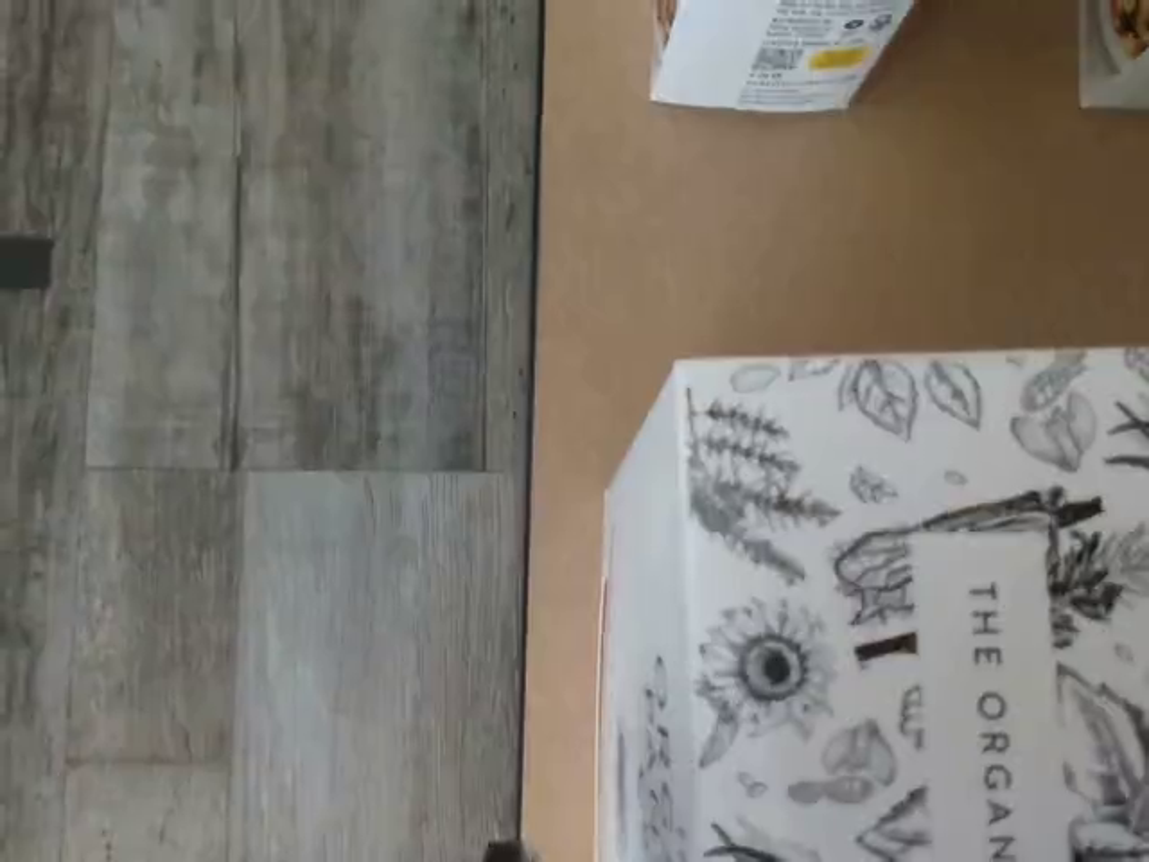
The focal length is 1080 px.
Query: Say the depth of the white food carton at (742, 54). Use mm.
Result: 282
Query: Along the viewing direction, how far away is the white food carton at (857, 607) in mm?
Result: 119
